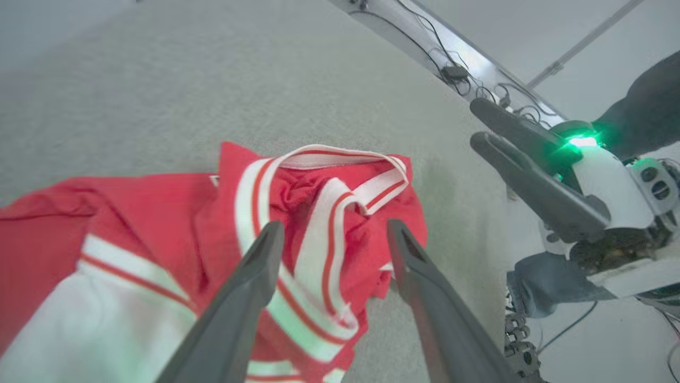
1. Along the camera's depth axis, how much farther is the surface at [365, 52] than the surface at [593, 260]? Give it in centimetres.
Just about 23 cm.
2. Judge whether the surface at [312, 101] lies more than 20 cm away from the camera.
yes
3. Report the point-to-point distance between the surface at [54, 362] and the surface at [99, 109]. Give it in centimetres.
Best guess: 18 cm.
